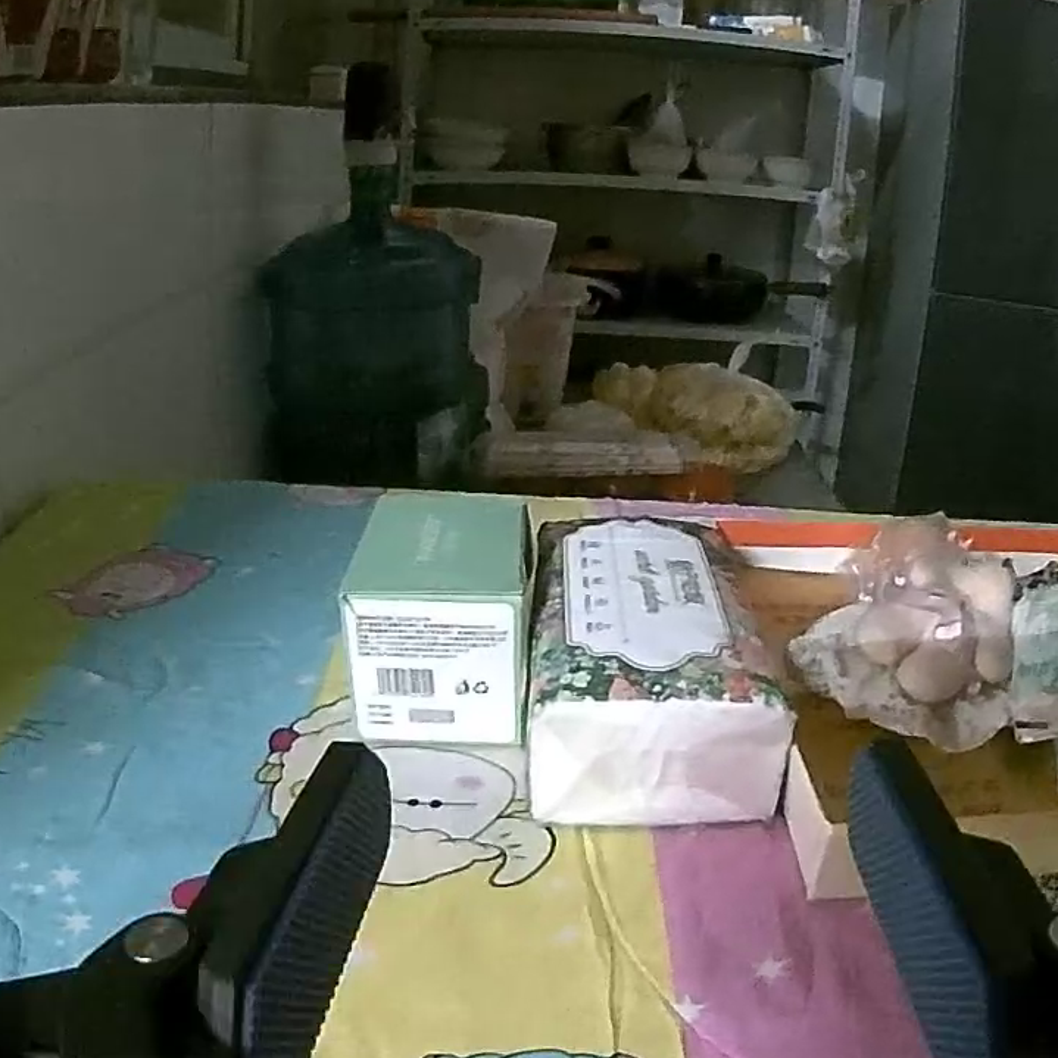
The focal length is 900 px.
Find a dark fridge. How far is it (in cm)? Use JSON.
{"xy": [1019, 259], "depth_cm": 186.7}
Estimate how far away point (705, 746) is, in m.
0.28
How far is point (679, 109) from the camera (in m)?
2.07
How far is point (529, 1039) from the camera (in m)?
0.21
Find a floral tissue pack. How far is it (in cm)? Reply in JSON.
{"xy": [651, 657], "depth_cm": 29.2}
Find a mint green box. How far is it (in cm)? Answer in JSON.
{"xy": [440, 620], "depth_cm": 30.7}
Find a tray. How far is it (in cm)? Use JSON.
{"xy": [820, 840], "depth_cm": 25.8}
